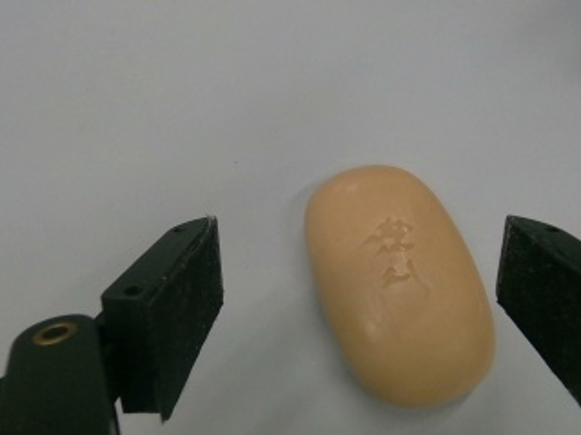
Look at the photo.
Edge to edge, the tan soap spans 5.6 cm.
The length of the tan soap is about 9.1 cm.
